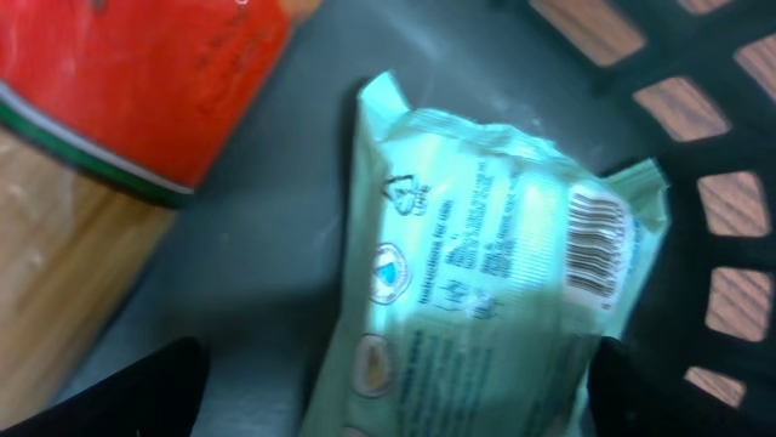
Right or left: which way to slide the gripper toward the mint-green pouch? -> For the mint-green pouch, it's right.
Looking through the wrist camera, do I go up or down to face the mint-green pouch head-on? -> Shift up.
